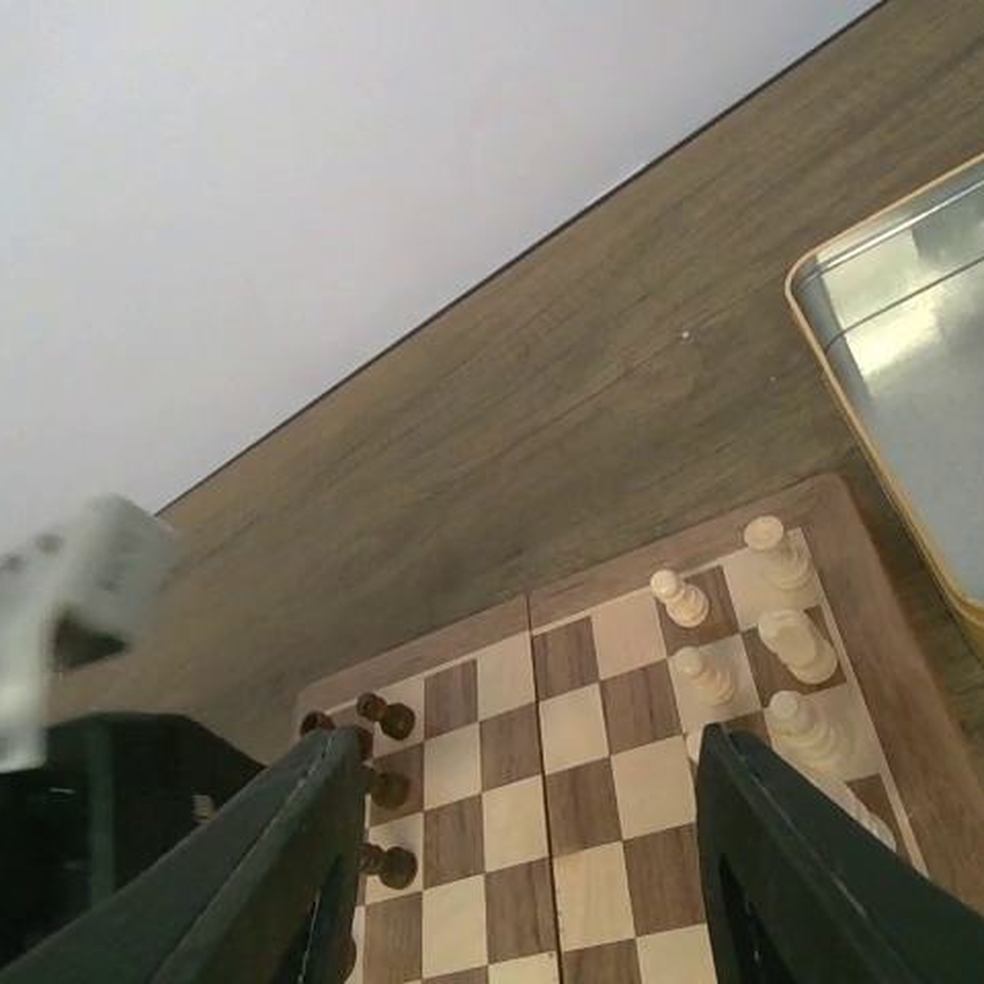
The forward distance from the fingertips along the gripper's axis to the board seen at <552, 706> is 18.6 cm.
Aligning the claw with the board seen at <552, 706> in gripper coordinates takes 1.1 cm right and 14.5 cm down.
